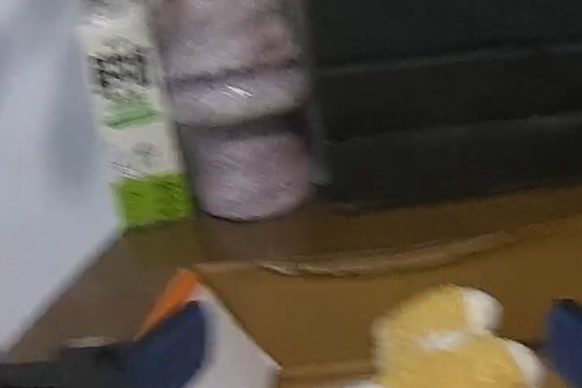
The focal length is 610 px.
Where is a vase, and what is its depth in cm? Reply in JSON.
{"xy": [233, 69], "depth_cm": 50.5}
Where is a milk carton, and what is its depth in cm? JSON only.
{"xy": [125, 81], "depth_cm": 53.8}
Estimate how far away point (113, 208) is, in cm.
68.2
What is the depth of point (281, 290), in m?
0.291
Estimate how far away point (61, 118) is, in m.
0.655
